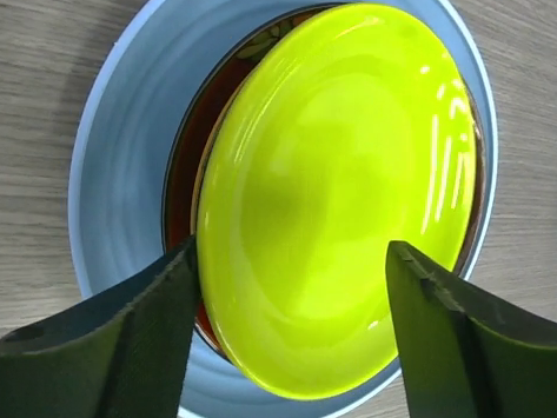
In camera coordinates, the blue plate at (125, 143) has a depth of 15.2 cm.
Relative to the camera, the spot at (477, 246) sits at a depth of 23.5 cm.
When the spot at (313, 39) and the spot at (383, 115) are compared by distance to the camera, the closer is the spot at (313, 39).
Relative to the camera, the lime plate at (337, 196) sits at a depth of 17.5 cm.
